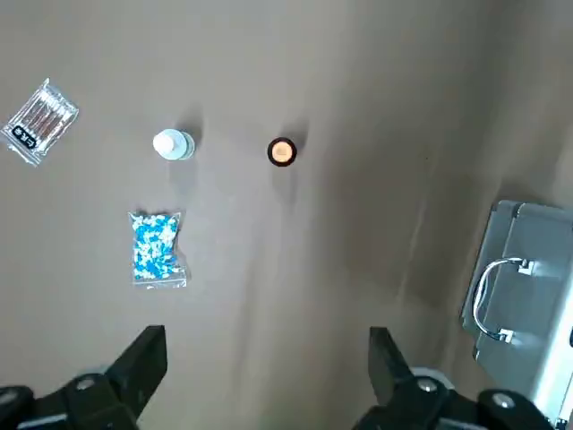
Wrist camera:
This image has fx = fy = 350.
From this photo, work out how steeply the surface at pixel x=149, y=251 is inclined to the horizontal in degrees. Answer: 5°
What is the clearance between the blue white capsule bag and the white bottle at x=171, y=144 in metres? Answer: 0.098 metres
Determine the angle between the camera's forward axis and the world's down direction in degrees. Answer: 9°
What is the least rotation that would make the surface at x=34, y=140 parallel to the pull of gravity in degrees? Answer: 90°
